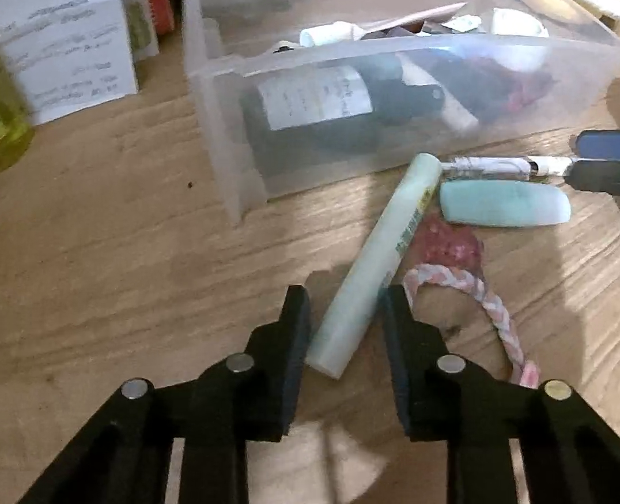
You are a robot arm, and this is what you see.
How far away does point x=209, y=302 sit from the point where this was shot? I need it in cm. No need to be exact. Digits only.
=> 14
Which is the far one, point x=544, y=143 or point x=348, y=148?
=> point x=544, y=143
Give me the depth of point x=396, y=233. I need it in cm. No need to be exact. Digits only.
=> 14
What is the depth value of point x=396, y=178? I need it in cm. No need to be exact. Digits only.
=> 17
